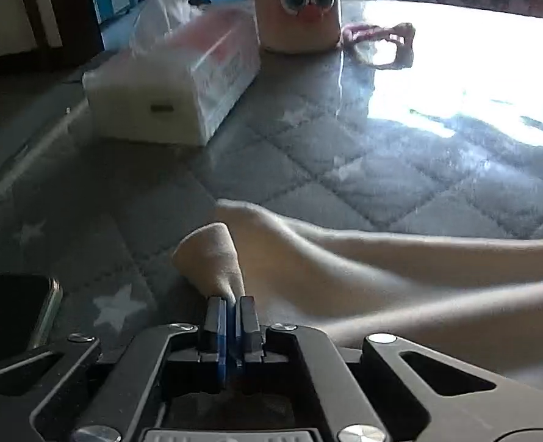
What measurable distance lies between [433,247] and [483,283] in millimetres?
29

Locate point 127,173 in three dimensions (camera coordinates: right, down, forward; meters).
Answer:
(-0.090, -0.030, 0.274)

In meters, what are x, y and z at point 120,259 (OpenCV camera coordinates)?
(-0.074, 0.020, 0.216)

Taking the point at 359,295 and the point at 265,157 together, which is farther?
the point at 265,157

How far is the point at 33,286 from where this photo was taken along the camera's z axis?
0.620 ft

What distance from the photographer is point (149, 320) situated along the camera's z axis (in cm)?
18.7

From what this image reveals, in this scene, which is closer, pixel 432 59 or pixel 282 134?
pixel 282 134

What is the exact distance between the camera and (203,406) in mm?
154

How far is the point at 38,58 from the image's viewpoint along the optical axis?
7.662 feet

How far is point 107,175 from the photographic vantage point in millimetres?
272

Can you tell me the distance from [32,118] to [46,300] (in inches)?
82.81

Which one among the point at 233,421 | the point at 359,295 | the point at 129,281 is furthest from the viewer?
the point at 129,281

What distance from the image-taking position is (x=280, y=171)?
263 mm

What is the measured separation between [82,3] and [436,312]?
8.912ft

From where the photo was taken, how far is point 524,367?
0.149 metres

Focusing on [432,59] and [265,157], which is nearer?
[265,157]

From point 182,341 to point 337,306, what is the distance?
8.7 cm

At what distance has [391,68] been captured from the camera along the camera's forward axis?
367 mm

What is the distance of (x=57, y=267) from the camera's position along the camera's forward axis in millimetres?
214

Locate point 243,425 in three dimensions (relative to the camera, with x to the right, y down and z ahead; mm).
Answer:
(-9, 72, 150)

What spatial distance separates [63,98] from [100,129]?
2030 millimetres

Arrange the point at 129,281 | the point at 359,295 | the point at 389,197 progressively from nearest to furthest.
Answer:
1. the point at 359,295
2. the point at 129,281
3. the point at 389,197

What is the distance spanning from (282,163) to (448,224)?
4.08 inches
